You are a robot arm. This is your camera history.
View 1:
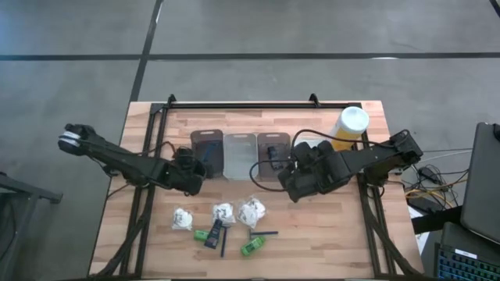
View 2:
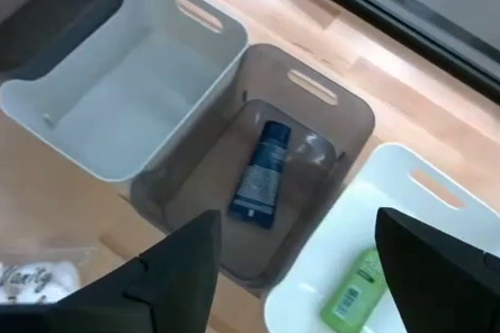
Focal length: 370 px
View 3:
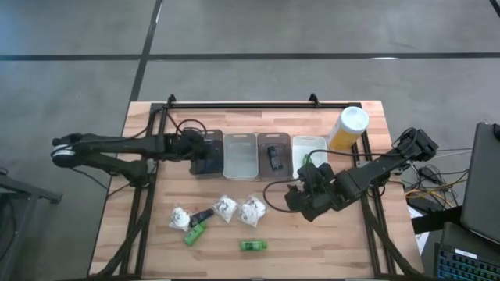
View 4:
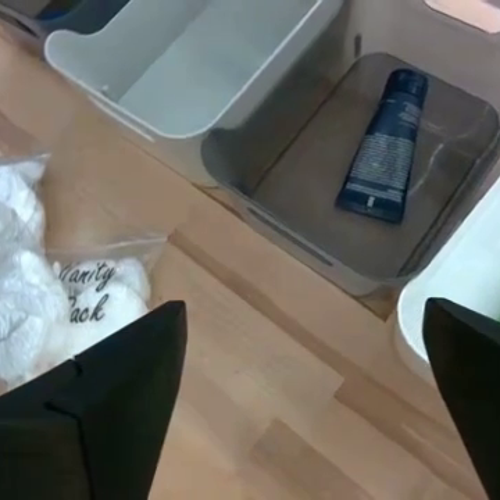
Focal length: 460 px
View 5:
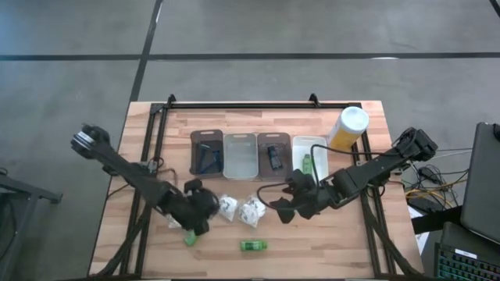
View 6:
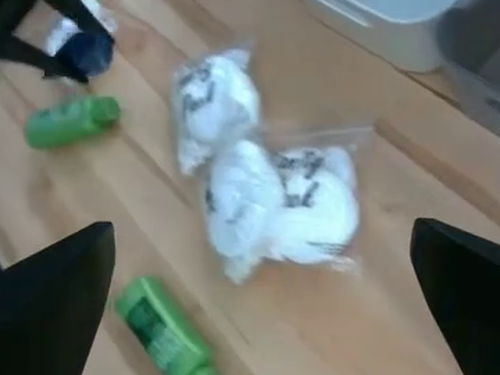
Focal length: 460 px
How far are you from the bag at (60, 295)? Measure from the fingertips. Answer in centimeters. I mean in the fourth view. 21.1
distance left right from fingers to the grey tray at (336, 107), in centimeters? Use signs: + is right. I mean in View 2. 5.2
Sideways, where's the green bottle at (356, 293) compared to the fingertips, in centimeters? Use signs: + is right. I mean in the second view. 6.4
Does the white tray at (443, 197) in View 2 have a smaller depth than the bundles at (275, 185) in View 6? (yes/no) no
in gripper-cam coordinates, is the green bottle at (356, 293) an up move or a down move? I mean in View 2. down
